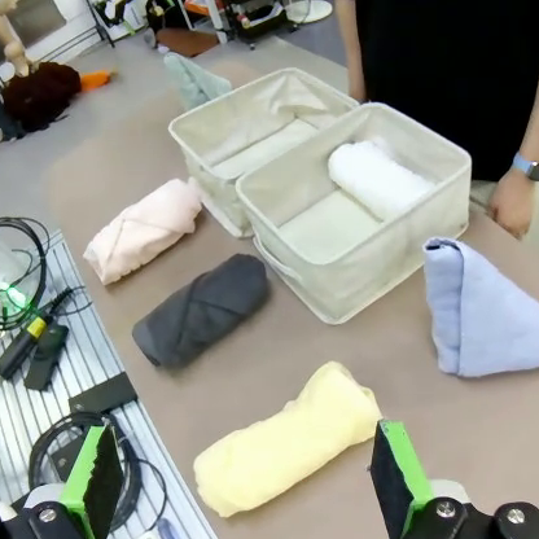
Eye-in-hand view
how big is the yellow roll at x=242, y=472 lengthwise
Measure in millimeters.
~225mm
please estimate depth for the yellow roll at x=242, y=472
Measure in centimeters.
~49.6cm
